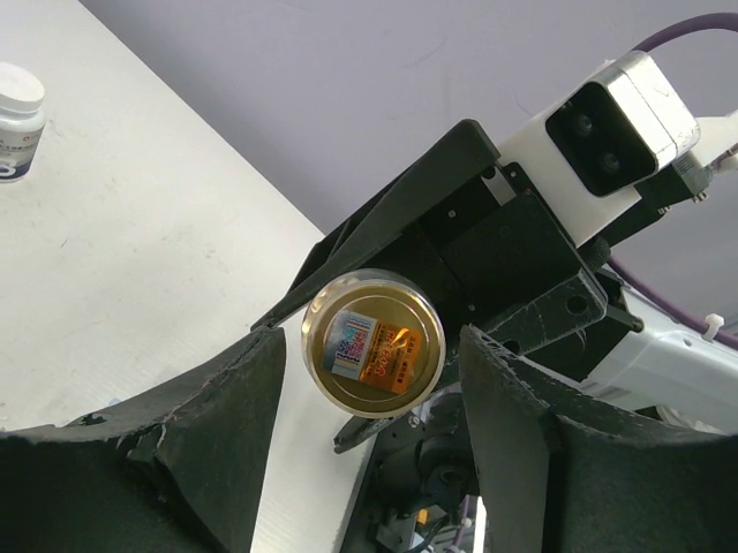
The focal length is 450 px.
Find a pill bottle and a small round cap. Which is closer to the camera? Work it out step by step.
Pill bottle: pixel (373, 331), depth ~ 12.9 cm
Small round cap: pixel (21, 91), depth ~ 32.9 cm
Depths: 12.9 < 32.9
Answer: pill bottle
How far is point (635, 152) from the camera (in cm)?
16.0
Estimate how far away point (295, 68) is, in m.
0.578
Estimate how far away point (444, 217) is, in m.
0.215
